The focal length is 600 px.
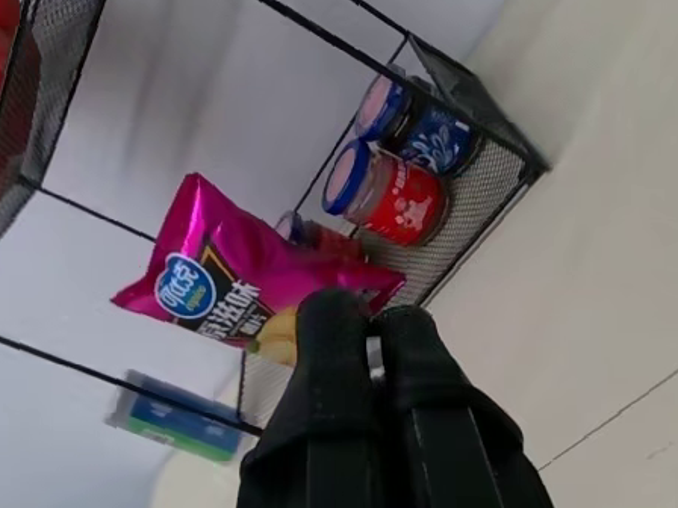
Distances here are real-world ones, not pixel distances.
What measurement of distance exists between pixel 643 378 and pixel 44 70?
37.8cm

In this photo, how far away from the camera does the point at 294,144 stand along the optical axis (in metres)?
0.617

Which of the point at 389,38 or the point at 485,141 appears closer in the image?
the point at 485,141

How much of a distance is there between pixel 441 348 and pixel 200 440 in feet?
1.893

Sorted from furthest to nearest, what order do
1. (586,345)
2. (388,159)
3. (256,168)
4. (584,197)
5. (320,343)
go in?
(256,168), (388,159), (584,197), (586,345), (320,343)

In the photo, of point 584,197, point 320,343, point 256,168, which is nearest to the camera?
point 320,343

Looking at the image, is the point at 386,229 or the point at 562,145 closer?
the point at 562,145

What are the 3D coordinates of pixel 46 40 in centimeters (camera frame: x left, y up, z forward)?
(17.5, 12.8, 35.3)

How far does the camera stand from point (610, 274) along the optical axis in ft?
0.964

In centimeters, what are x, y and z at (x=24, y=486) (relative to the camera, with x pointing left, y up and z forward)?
(52.6, -38.9, 94.0)

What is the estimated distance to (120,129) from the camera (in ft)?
1.967

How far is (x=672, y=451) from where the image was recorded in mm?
226

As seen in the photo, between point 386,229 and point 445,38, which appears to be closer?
point 386,229

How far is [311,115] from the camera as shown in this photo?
0.600 m

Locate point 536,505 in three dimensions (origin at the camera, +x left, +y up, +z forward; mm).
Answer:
(-21, -27, 64)

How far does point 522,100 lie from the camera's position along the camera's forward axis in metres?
0.440

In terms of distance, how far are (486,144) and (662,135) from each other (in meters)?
0.162

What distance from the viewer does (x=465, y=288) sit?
15.71 inches

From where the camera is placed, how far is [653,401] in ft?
0.797

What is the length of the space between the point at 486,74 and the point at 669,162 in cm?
24.2

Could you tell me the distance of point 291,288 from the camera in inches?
17.68

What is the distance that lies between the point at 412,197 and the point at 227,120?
0.241 metres

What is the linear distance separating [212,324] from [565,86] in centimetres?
30.0
